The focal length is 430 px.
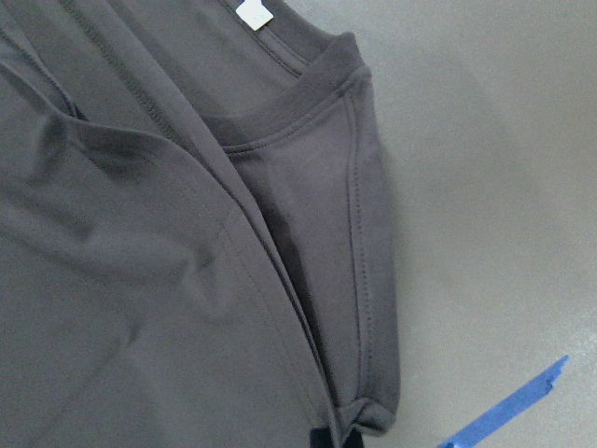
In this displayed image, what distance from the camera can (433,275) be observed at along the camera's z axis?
0.219 m

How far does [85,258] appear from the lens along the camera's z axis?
22.8 cm

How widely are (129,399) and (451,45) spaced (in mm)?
246

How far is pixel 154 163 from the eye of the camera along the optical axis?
8.78 inches

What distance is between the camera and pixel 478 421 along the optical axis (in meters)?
0.215

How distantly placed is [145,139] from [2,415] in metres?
0.167

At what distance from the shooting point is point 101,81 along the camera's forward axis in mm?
230

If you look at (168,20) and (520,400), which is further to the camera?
(168,20)

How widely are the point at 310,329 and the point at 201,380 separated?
2.53 inches

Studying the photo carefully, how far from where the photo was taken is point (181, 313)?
22.3cm

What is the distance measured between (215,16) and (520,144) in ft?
0.561

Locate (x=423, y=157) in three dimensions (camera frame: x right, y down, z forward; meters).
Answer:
(0.063, -0.033, 0.220)

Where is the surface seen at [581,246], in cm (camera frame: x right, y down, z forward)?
(13.8, 1.2, 21.1)

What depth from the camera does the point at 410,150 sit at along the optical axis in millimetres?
221

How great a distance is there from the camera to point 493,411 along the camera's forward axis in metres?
0.214

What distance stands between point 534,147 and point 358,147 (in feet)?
0.287

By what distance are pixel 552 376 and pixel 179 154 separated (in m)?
0.216

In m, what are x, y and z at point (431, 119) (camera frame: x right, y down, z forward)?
(0.067, -0.053, 0.220)

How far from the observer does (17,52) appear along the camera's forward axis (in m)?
0.237
